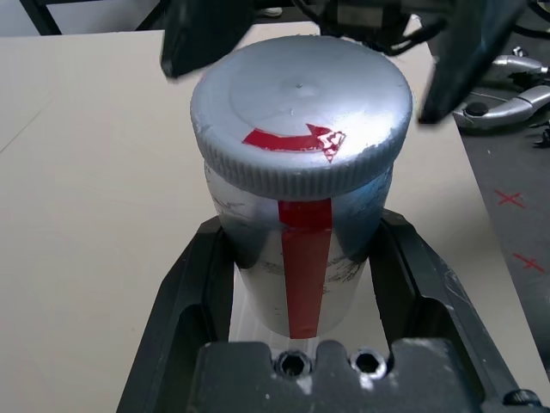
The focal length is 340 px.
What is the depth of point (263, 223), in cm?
8.3
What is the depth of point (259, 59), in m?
0.089
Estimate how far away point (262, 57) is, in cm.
9.0
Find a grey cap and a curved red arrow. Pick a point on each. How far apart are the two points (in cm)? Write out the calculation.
Grey cap: pixel (301, 118), depth ≈ 7.5 cm
Curved red arrow: pixel (325, 139), depth ≈ 7.1 cm
Gap across the image ≈ 0.7 cm
Depth gap = 7.5 - 7.1 = 0.4 cm
Straight-line distance = √(gap across the image² + depth gap²) = √(0.7² + 0.4²) = 0.8 cm
